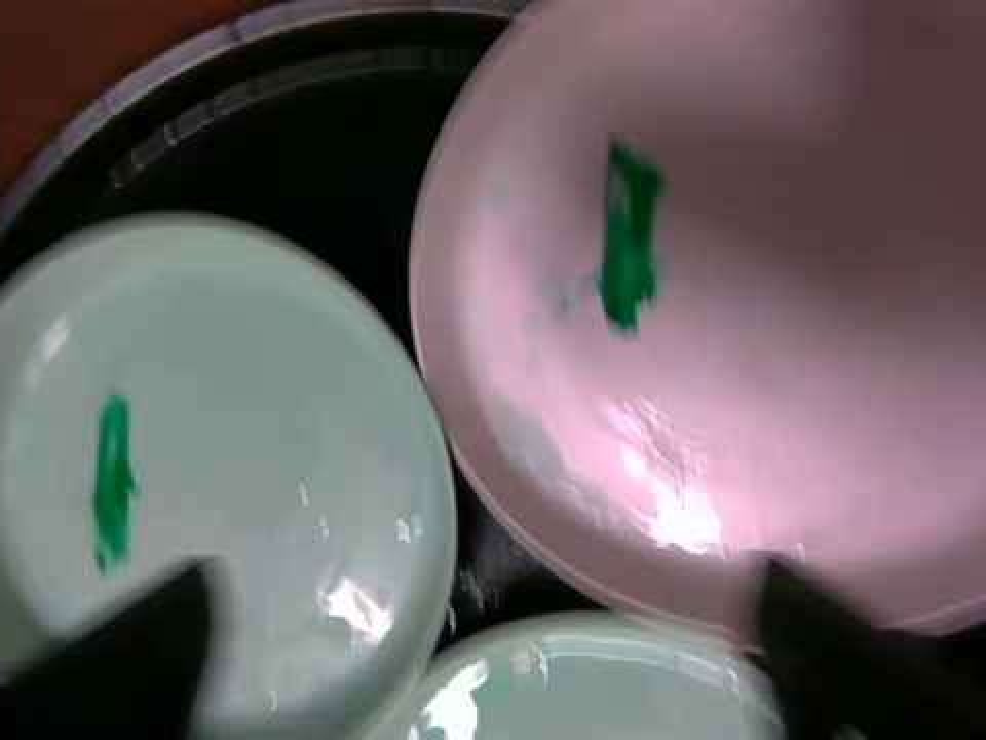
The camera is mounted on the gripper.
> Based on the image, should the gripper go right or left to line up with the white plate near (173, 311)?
left
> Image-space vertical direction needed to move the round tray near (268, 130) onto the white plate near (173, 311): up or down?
down
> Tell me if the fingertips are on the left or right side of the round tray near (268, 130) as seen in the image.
right
